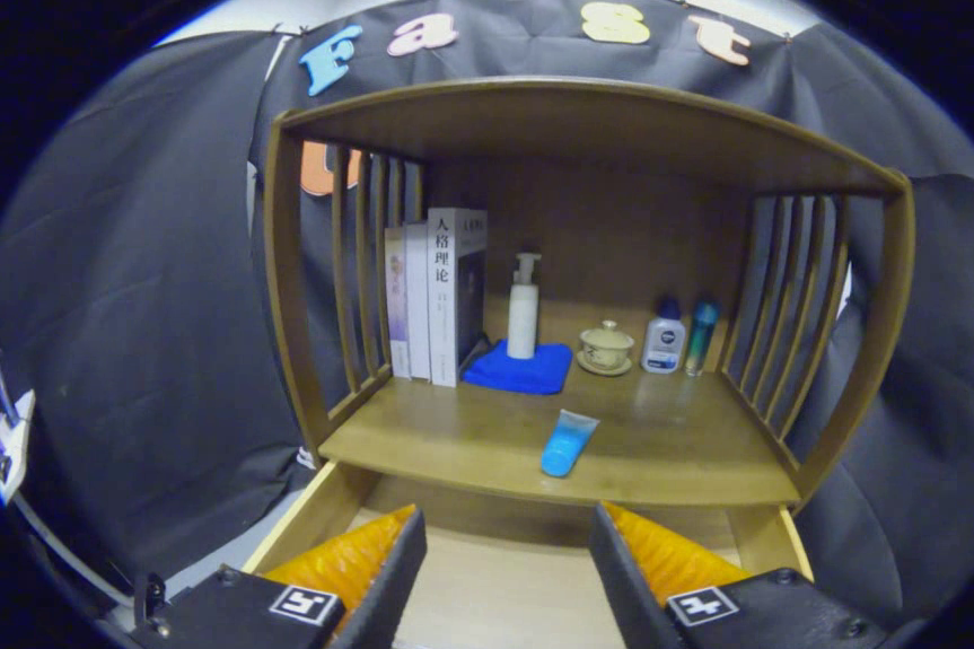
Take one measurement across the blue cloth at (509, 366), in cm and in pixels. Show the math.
Real size ~ 13.6 cm
Edges: (471, 364), (568, 370)
Size in the image = sqrt((568 - 471)**2 + (370 - 364)**2) = 97 px
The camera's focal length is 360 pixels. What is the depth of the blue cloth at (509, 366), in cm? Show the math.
Distance = focal length * real size / size in the image = 360 * 13.6 / 97 = 50.5 cm
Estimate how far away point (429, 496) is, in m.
0.431
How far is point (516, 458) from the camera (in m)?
0.349
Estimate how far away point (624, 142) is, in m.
0.316
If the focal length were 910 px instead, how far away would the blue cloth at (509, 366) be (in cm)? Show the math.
Distance = focal length * real size / size in the image = 910 * 13.6 / 97 = 127.6 cm
